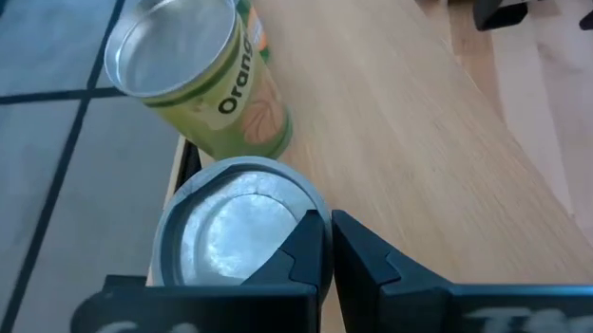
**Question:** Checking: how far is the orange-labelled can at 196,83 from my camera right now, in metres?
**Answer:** Looks like 0.13 metres.

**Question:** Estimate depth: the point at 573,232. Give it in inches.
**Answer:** 6 inches or so.

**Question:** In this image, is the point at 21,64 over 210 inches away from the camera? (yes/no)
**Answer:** no

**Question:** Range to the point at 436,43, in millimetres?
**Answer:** It's 216 millimetres away.

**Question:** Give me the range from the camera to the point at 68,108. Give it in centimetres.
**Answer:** 183 centimetres or so.

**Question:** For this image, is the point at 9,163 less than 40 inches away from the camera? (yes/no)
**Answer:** no

